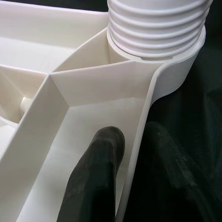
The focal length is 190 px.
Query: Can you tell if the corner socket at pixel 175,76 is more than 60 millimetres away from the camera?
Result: Yes
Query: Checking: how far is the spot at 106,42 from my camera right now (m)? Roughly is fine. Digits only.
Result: 0.13
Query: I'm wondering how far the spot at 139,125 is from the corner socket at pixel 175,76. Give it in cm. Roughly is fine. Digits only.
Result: 4
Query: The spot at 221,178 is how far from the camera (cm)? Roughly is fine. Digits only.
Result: 9
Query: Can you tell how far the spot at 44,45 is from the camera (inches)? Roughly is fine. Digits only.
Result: 7
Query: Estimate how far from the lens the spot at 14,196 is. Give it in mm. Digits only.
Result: 101
